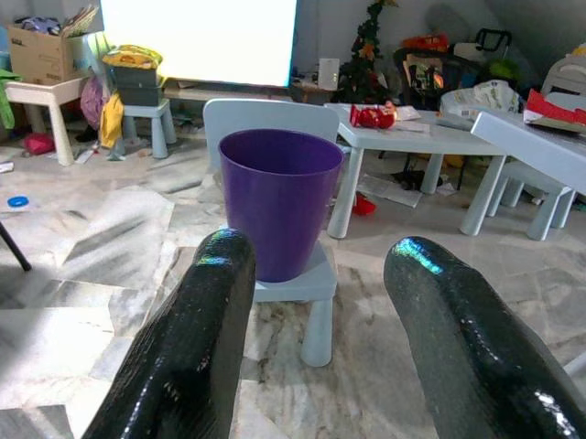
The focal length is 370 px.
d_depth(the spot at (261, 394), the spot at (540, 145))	0.397 metres
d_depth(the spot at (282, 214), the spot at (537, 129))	0.217 metres
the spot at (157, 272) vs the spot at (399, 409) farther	the spot at (157, 272)
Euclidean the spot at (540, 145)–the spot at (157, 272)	1.172 metres
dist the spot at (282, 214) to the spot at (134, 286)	0.698 metres
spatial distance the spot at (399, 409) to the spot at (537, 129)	0.737 metres
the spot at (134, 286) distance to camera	1.226 metres
